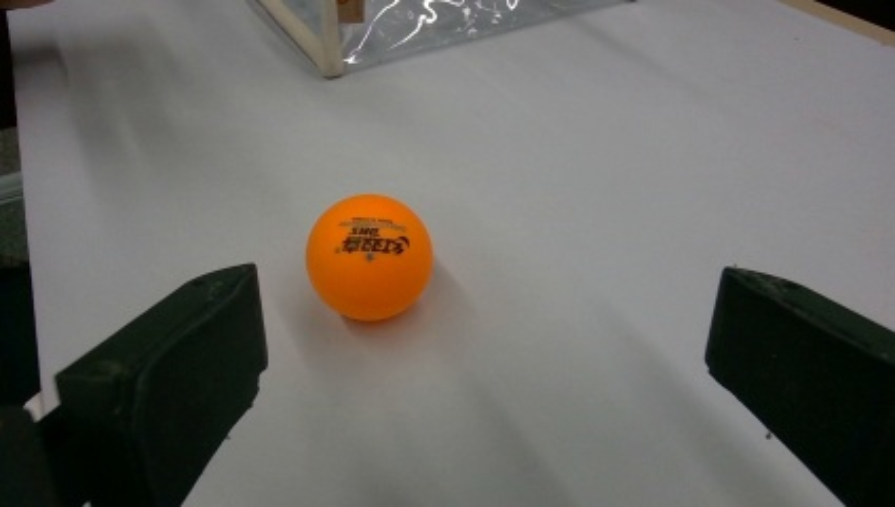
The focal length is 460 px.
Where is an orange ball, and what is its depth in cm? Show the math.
Pixel: (368, 254)
Endpoints: (369, 195), (369, 320)
Size in pixels = 320 - 195 = 125 px
Physical size ≈ 3.7 cm
Depth = focal length · physical size / size in pixels = 460 · 3.7 / 125 = 13.6 cm
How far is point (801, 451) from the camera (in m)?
0.073
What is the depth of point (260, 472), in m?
0.125
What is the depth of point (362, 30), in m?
0.284
